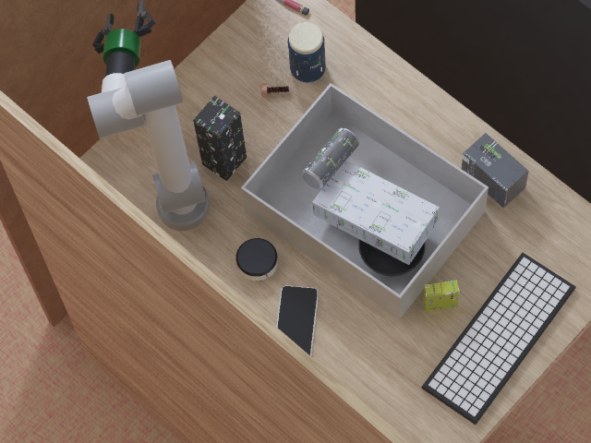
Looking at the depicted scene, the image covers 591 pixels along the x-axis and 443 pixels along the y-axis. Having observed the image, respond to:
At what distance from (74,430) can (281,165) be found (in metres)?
1.159

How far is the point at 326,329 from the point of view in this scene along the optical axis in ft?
11.754

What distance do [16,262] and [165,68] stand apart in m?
1.535

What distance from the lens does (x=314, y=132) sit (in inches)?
148.00

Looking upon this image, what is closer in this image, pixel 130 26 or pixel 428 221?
pixel 428 221

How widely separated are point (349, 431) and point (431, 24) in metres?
1.458

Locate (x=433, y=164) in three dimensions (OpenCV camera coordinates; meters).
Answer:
(0.284, -0.117, 3.645)

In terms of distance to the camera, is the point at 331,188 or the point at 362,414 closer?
the point at 362,414

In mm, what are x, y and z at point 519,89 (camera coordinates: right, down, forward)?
(522, -309, 4122)

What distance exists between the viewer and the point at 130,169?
3.747 meters

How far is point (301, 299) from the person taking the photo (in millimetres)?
3603

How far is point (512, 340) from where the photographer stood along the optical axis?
11.614ft

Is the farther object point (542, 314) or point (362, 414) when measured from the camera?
point (542, 314)

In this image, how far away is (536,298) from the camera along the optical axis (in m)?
3.574

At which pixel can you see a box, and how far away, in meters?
(440, 295), 3.522 meters

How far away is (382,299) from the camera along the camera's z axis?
3.552 meters

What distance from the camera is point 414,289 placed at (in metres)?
3.536

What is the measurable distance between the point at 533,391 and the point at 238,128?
1.302 meters
